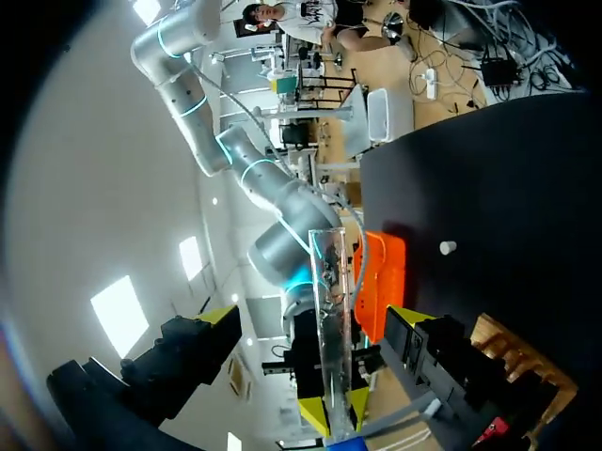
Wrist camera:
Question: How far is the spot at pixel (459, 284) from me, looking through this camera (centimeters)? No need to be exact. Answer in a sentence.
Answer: Seen from the camera, the spot at pixel (459, 284) lies at a depth of 27 centimeters.

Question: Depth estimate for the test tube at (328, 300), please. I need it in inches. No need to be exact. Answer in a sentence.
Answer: The camera is separated from the test tube at (328, 300) by 5 inches.

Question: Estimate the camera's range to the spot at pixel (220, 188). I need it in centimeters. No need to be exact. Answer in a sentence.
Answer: The depth of the spot at pixel (220, 188) is 458 centimeters.

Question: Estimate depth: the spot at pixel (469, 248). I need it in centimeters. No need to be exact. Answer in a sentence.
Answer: From where the picture was taken, the spot at pixel (469, 248) is about 24 centimeters away.

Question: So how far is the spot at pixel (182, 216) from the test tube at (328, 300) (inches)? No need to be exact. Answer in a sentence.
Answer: The vector from the spot at pixel (182, 216) to the test tube at (328, 300) has a length of 131 inches.

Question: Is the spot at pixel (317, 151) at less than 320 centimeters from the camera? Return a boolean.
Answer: false

